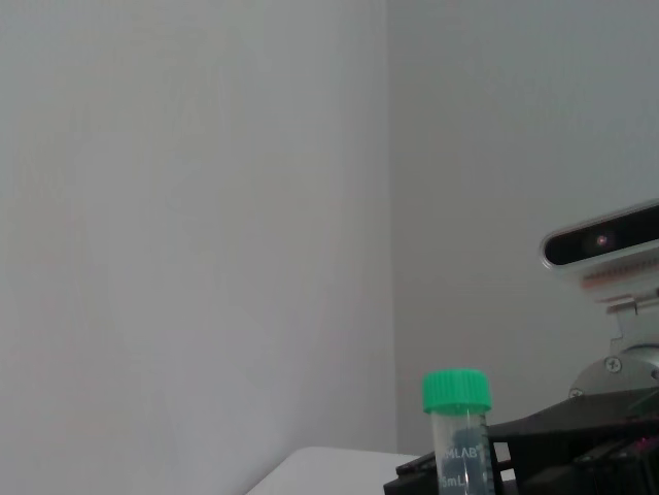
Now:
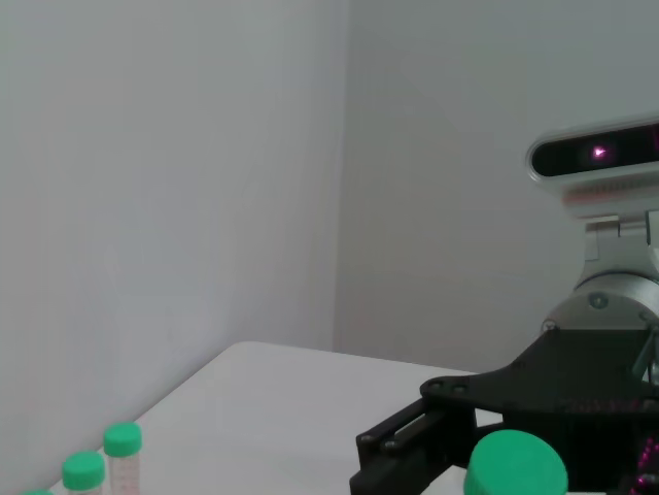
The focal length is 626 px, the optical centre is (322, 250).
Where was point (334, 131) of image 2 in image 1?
[384, 238]
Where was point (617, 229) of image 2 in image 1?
[634, 308]
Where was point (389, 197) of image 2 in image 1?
[443, 297]
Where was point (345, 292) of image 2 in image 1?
[406, 395]
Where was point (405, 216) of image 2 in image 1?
[460, 315]
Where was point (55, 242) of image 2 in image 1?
[135, 354]
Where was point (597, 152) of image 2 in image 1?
[600, 240]
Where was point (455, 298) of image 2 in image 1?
[519, 396]
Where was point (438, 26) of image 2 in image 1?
[475, 137]
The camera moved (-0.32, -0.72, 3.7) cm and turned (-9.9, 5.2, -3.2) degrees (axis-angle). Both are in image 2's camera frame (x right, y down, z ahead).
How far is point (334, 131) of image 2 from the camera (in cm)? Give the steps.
In image 1: (384, 238)
Lens distortion: small
Without the rotation = (384, 238) rotated by (9.9, -5.2, 3.2) degrees = (331, 131)
Shift in x = 331 - 334 = -3 px, too small to triangulate
Depth ≈ 93.3 cm
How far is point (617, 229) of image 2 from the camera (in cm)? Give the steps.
In image 1: (634, 308)
Lens distortion: small
Without the rotation = (634, 308) rotated by (9.9, -5.2, 3.2) degrees = (564, 214)
Shift in x = 564 - 617 = -53 px
Pixels from centre = 564 - 322 = 242 px
Depth = (focal length × move right - pixels from centre × move ahead) / shift = (626 × (-0.32) - 242 × 3.7) / (-53) = (-200.32 - 895.4) / (-53) = -1095.72 / (-53) = 20.7 cm
